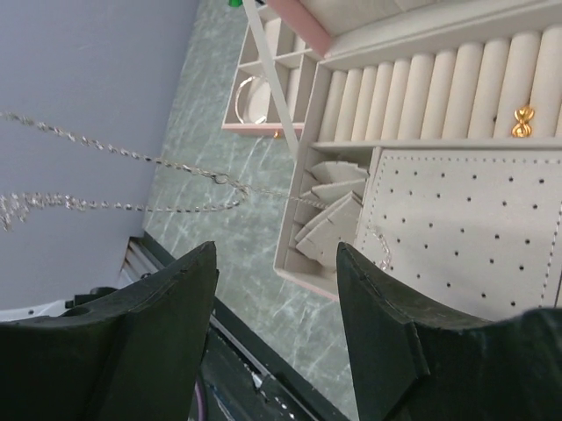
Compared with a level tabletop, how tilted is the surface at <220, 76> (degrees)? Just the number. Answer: 0
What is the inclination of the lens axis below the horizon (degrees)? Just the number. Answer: 40
